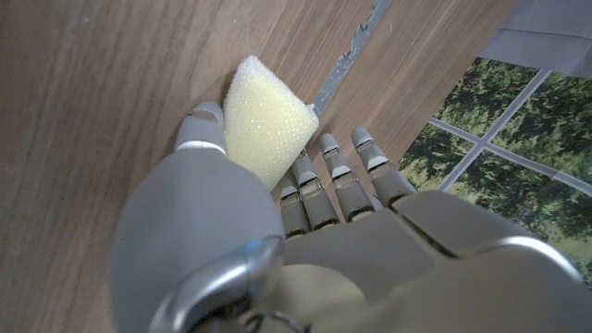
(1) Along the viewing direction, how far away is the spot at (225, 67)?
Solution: 5.0 inches
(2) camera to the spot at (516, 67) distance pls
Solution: 12.1 inches
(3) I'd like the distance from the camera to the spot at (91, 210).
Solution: 4.9 inches
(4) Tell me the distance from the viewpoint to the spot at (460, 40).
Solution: 11.1 inches
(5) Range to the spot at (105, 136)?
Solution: 4.3 inches
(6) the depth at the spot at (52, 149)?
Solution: 4.0 inches
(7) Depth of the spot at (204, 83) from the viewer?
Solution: 4.9 inches
